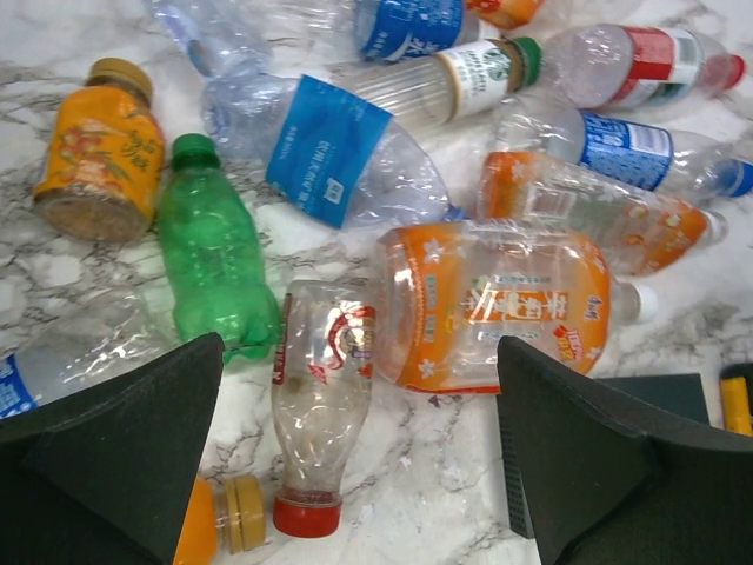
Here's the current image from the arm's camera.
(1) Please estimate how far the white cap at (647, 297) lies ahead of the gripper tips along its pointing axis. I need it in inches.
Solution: Roughly 4.6 in.
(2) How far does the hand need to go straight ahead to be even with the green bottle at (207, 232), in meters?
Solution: 0.118 m more.
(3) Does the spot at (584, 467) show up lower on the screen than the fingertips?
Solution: Yep.
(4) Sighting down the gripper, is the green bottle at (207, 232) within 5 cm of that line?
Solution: nope
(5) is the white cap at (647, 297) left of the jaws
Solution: nope
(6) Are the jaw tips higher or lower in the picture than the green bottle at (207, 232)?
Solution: In the picture, the jaw tips appear lower than the green bottle at (207, 232).
